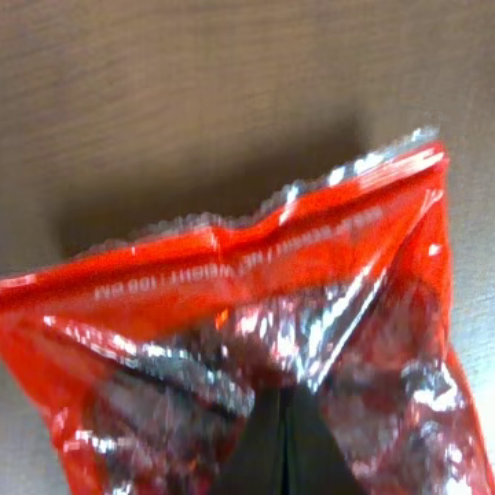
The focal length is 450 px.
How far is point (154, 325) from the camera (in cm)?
10.3
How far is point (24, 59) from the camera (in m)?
0.111
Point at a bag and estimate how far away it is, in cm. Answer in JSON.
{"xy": [253, 325], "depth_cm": 10.2}
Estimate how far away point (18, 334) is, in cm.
10.3
